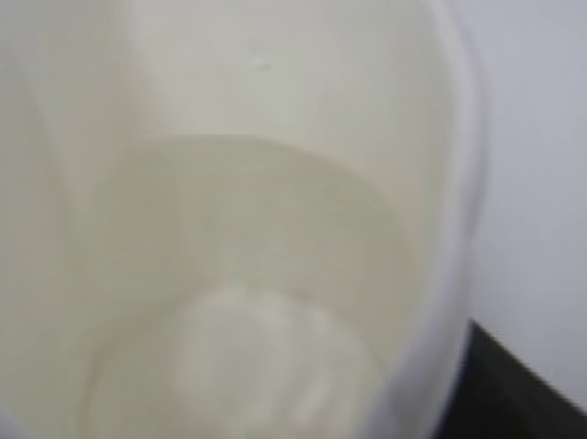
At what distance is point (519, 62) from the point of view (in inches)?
9.63

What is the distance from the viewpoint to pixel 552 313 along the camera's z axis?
7.16 inches

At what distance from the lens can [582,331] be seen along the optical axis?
0.585 ft

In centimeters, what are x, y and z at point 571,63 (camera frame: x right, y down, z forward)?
(8.3, -4.7, 24.3)

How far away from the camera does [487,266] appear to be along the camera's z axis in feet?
0.628

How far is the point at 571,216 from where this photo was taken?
0.660 feet

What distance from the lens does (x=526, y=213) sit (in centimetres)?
20.3

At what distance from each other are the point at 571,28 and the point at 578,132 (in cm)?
5.0

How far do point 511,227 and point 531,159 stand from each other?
0.085ft

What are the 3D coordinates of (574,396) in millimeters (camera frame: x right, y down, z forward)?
(57, 36, 168)

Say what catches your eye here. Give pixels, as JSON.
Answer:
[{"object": "cup", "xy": [214, 279]}]

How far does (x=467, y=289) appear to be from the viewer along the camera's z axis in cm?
18.5

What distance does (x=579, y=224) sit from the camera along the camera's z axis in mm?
200
